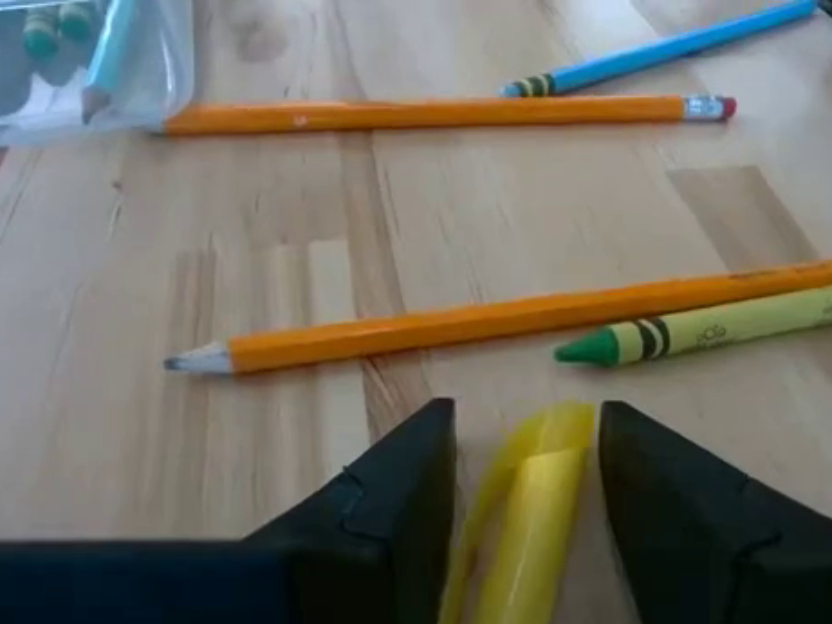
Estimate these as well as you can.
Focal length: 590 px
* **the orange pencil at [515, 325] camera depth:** 12cm.
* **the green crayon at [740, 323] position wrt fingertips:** Right: 5cm; up: 1cm; forward: 2cm.
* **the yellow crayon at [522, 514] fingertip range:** 2cm.
